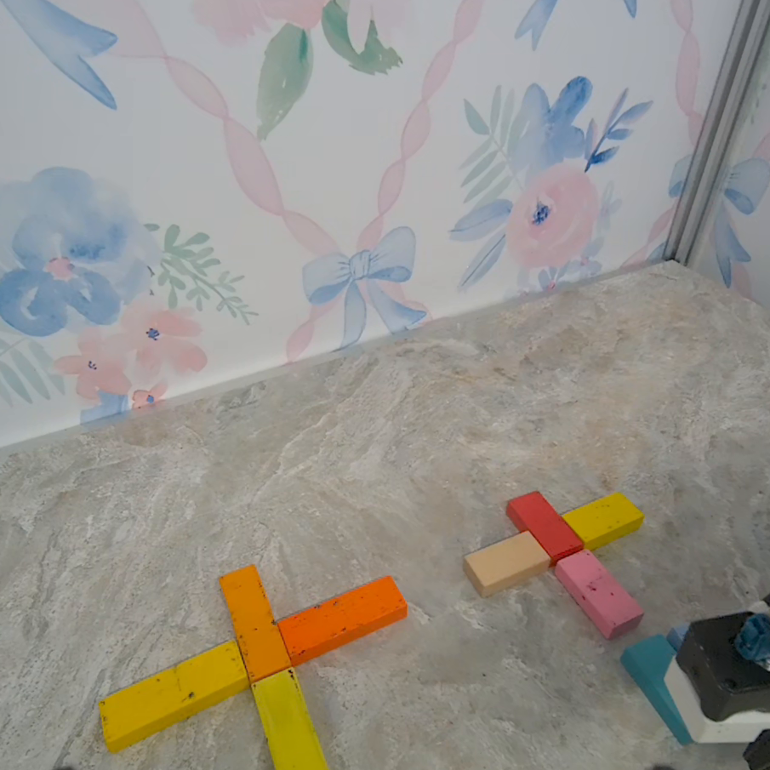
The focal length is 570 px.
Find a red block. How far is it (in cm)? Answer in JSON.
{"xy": [533, 514], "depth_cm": 46.5}
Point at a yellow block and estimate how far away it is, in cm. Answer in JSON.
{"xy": [182, 692], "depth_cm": 36.3}
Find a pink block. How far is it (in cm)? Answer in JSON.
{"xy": [607, 602], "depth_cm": 40.5}
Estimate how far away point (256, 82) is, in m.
0.507
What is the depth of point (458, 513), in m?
0.486
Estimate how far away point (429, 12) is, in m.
0.535
